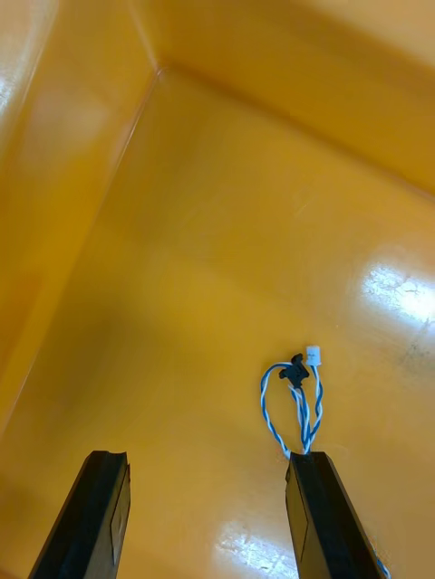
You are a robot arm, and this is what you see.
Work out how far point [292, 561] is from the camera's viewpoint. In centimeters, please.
Around 17.8 centimeters.
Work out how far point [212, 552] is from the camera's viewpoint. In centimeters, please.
Around 18.0 centimeters.
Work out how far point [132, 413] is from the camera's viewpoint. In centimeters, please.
Around 17.2 centimeters.
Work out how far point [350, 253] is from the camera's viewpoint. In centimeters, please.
Around 15.6 centimeters.
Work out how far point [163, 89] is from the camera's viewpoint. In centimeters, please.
Around 15.1 centimeters.
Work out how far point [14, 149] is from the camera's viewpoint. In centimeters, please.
Around 10.2 centimeters.
